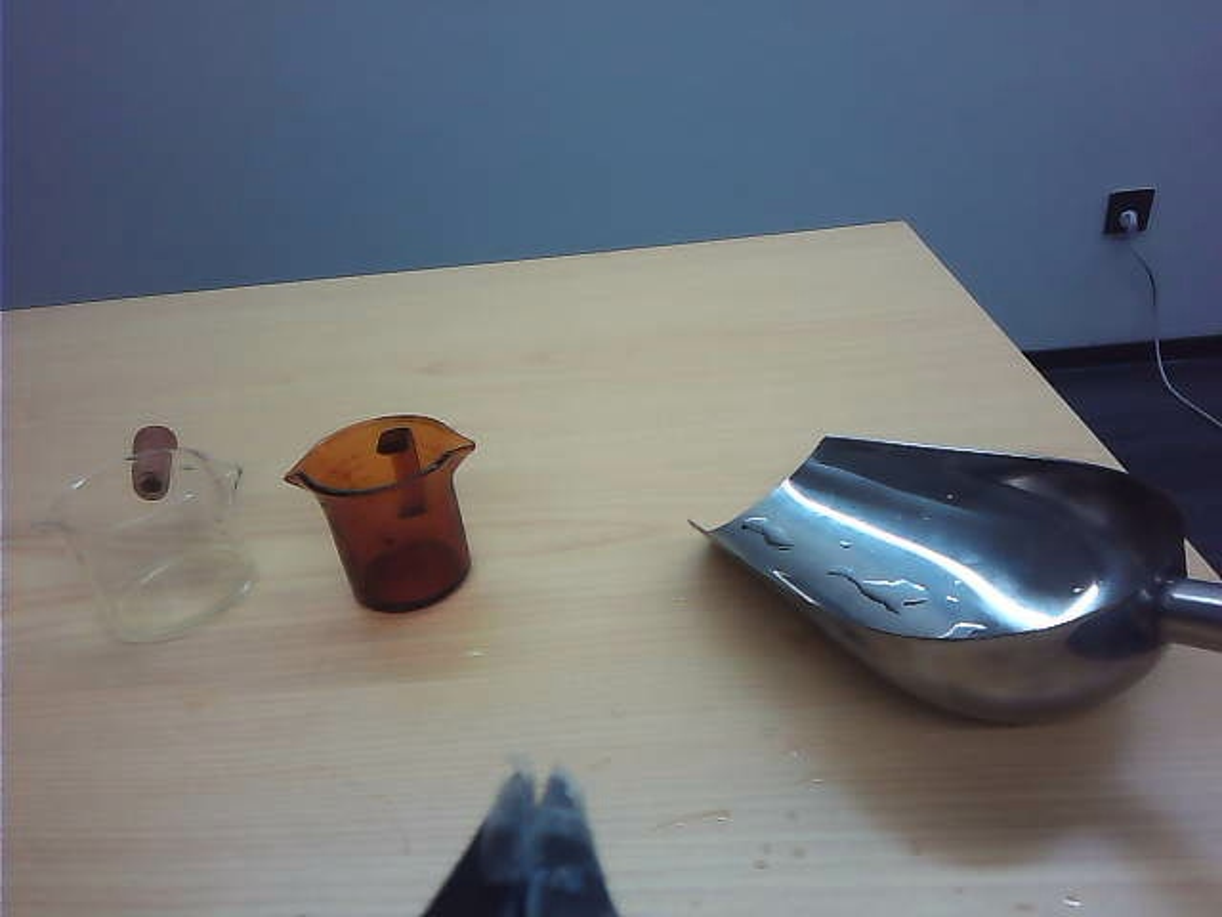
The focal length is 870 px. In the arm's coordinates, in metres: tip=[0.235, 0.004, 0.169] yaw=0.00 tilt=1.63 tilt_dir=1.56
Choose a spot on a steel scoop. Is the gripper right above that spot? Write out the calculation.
Steel scoop: at (955, 575)
Where the gripper would land: below the picture
Error right in the picture ~ 0.115 m
Error up in the picture ~ 0.198 m
Picture right, in the arm's axes = (cos(yaw), sin(yaw)) = (cos(0.00), sin(0.00)) = (1.000, 0.000)
Picture up, in the arm's axes = (-sin(yaw), cos(yaw)) = (0.000, 1.000)
Move = error right * picture right + error up * picture up = 0.115 * (1.000, 0.000) + 0.198 * (0.000, 1.000) = (0.115, 0.198) m
Target = tip + move = (0.235, 0.004) + (0.115, 0.198) = (0.350, 0.202) m
Distance to move = sqrt(0.115**2 + 0.198**2) = 0.229 m
Lined up (within 0.02 m)? 0.229 >= 0.02, so no
